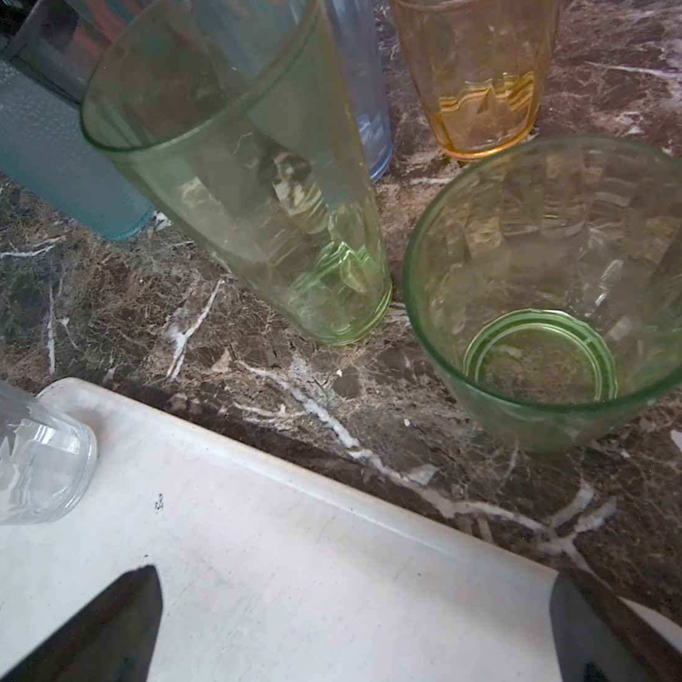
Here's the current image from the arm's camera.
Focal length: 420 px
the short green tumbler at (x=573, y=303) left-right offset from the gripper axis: 9.8 centimetres right.
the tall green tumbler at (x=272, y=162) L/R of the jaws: Left.
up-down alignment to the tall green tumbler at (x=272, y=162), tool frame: 8.0 centimetres up.
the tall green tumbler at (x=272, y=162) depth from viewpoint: 12.4 centimetres.
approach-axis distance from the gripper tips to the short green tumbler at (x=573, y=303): 11.3 centimetres.
